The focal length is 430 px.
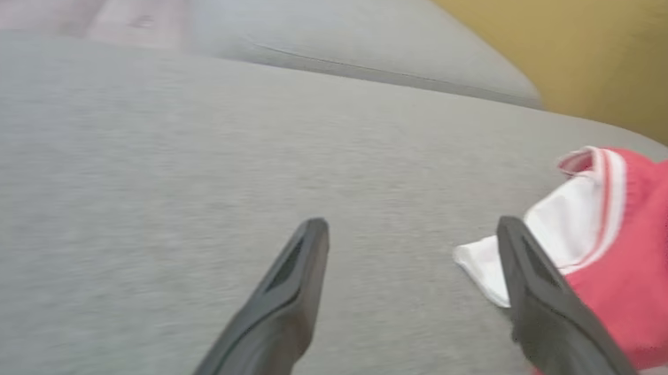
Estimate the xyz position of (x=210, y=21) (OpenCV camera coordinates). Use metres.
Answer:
(-0.167, -0.230, 0.639)

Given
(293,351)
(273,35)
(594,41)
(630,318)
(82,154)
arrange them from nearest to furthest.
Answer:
(293,351) < (630,318) < (82,154) < (273,35) < (594,41)

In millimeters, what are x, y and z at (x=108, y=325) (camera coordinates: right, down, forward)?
(-75, 47, 159)

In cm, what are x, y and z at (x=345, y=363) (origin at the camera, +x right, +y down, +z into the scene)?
(0.4, 6.6, 16.1)

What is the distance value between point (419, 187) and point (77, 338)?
0.18m

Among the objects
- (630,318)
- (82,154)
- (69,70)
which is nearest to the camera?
(630,318)

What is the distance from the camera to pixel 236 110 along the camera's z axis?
294 mm

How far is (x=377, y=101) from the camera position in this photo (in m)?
0.36

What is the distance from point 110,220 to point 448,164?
0.20m

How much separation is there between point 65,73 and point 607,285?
1.063 feet

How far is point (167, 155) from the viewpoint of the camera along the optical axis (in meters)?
0.24

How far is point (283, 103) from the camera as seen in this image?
1.045 feet

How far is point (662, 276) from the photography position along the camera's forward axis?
0.490ft

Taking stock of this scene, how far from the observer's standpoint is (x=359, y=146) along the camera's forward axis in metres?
0.29

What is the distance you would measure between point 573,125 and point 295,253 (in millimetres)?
454

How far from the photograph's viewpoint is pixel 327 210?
0.741ft

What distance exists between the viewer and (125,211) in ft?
0.66

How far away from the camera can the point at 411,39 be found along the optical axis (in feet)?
2.19

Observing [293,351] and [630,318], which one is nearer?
[293,351]

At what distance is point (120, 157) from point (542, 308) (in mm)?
214

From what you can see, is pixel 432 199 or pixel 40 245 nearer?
pixel 40 245

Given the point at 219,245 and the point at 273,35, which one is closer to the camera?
the point at 219,245

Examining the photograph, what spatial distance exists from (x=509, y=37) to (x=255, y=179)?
840mm
